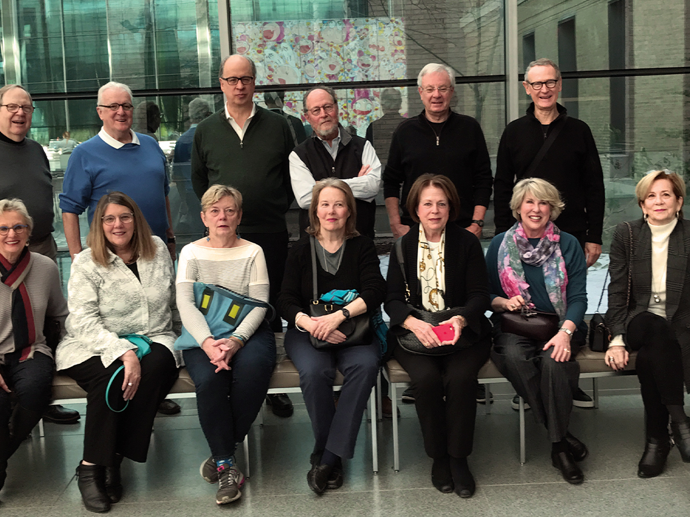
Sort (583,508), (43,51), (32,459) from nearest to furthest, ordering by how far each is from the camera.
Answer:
(583,508)
(32,459)
(43,51)

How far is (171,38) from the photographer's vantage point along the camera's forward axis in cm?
540

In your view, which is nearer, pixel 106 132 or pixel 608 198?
pixel 106 132

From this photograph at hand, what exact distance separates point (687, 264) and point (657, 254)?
142 mm

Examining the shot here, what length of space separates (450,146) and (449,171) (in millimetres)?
143

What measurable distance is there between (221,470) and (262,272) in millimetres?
976

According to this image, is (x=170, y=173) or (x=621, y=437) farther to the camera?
(x=170, y=173)

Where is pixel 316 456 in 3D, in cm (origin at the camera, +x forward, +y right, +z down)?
(359, -13, 94)

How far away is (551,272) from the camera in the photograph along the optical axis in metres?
3.73

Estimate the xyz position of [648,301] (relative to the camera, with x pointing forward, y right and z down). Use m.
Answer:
(3.72, 1.49, 0.21)

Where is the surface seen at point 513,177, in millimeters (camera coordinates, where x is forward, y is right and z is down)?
(4306, 962, -463)

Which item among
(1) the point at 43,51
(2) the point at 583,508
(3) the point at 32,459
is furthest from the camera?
(1) the point at 43,51

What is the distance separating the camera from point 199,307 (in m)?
3.69

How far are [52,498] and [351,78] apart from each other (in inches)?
134

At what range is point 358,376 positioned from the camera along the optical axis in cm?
351

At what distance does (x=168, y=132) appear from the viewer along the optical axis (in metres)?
5.48

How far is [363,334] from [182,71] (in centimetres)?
276

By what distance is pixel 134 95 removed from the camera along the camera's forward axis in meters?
5.44

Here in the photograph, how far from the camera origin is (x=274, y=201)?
4256 millimetres

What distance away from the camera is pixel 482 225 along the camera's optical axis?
167 inches

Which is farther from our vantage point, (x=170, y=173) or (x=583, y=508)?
(x=170, y=173)

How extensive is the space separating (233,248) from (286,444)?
1.11 meters

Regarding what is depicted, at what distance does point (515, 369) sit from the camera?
3.57m
